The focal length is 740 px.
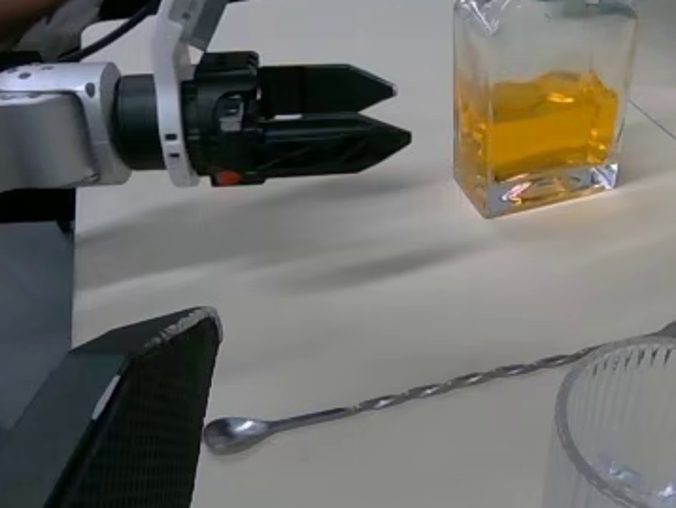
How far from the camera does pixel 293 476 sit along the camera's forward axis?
308 mm

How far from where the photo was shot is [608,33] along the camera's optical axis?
1.260 ft

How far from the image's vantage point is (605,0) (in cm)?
38.3

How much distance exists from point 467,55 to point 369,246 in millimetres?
118

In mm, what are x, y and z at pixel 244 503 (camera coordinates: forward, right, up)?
(300, -37, -100)

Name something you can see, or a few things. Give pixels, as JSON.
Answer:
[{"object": "glass", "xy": [656, 507]}]

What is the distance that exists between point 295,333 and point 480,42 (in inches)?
7.10

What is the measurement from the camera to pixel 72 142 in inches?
14.32

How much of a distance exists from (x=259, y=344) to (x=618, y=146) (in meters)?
0.238

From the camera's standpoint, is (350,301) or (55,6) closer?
(350,301)

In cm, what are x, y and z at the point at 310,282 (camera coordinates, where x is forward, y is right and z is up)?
(40.6, -1.4, -1.5)

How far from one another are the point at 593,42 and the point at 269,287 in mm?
217

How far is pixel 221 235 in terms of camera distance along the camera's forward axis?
0.445 m

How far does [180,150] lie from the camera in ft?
1.173

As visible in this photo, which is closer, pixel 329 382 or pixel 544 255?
pixel 329 382

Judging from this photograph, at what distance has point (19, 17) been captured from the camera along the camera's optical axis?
976 millimetres

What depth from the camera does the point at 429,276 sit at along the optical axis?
1.314ft

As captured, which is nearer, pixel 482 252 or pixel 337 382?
pixel 337 382
